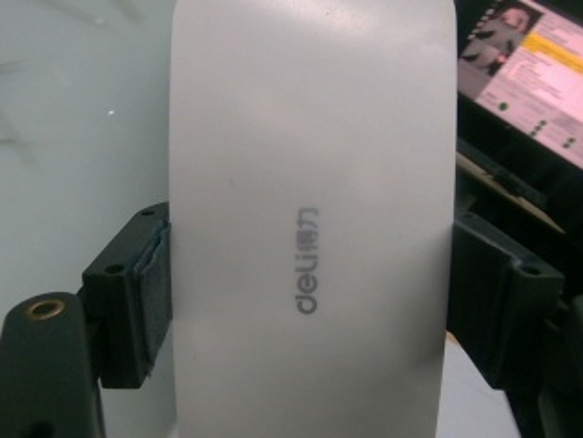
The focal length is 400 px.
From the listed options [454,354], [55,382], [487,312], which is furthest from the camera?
[454,354]

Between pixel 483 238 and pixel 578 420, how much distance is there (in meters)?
0.03

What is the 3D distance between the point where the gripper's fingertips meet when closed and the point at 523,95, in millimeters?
1579

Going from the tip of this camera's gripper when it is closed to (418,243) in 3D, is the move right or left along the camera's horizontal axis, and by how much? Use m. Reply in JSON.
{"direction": "right", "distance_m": 0.025}

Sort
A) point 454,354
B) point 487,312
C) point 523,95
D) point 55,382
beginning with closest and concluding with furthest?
point 55,382
point 487,312
point 454,354
point 523,95

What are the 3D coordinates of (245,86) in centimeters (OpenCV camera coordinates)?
(-1.0, -2.9, 8.6)

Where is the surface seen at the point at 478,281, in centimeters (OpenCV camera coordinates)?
(3.8, 1.3, 8.2)

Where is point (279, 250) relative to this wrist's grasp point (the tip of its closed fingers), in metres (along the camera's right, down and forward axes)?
(-0.006, 0.001, -0.025)

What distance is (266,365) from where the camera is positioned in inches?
3.52

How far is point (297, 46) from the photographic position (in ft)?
0.28

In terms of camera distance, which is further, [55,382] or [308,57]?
[308,57]

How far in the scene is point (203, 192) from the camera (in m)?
0.09

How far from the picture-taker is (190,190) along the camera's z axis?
0.282 ft

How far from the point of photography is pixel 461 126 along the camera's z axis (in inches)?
59.80

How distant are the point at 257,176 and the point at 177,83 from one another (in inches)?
1.05

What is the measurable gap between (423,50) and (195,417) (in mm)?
97

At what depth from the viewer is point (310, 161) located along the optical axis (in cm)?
8.6

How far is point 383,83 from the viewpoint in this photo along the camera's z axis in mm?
87

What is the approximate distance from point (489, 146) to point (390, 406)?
1613 millimetres

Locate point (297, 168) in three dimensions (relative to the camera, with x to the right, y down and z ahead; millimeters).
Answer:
(1, -11, 86)

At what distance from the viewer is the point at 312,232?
8.7cm

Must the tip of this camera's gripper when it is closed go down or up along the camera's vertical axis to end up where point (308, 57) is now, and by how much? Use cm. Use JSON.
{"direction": "up", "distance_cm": 4.1}

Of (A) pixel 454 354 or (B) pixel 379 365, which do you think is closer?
(B) pixel 379 365

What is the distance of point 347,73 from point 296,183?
0.03 m

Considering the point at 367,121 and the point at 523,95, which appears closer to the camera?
the point at 367,121

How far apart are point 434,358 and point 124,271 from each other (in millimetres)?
70

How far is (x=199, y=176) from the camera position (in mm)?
86
